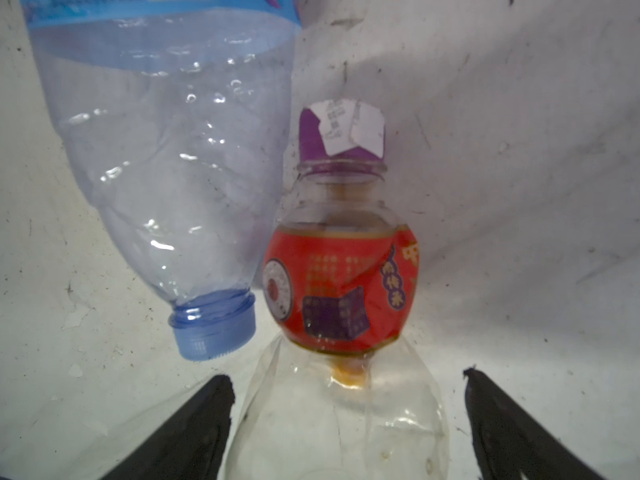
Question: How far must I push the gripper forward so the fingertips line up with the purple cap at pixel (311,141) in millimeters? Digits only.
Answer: 32

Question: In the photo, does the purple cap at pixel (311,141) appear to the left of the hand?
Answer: Yes.

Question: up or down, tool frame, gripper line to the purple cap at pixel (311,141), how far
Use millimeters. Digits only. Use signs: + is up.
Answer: +73

